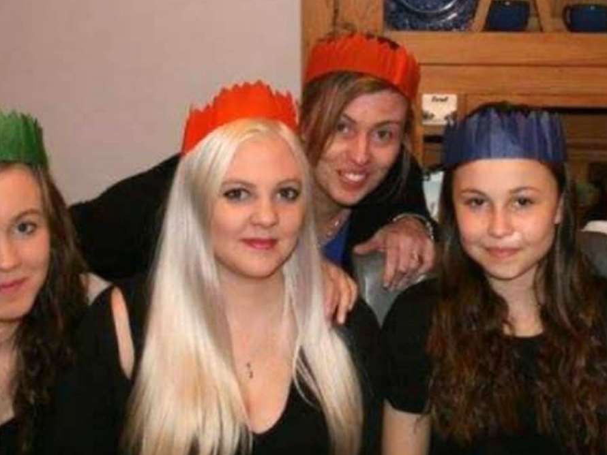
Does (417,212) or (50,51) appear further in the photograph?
(50,51)

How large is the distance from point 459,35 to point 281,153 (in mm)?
1076

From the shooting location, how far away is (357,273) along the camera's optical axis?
1.80 metres

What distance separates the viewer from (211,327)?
149 centimetres

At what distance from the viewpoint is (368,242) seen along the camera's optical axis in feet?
6.15

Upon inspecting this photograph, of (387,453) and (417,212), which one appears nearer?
(387,453)

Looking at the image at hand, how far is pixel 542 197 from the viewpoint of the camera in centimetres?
154

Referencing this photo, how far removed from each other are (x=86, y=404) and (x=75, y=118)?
1309 mm

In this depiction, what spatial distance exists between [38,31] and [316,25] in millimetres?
753

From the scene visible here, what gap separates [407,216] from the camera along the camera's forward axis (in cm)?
197

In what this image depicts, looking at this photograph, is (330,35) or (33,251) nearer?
(33,251)

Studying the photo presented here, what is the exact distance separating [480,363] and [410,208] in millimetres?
620

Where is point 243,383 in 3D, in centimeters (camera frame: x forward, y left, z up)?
(151, 9, -24)

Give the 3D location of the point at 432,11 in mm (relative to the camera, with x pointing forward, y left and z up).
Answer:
(2438, -318, 533)

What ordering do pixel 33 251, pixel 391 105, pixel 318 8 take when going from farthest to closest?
1. pixel 318 8
2. pixel 391 105
3. pixel 33 251

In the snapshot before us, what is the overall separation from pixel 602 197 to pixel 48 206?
1635 mm

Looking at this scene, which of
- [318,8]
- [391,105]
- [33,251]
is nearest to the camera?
[33,251]

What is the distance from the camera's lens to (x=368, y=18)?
93.1 inches

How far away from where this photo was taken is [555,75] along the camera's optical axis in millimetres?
2405

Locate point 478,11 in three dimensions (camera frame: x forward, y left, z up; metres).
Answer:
(2.42, -0.43, 0.53)

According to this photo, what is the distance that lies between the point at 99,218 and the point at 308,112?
48 centimetres

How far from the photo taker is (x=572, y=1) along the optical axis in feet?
8.13

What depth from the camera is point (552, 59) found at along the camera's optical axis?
7.88 ft
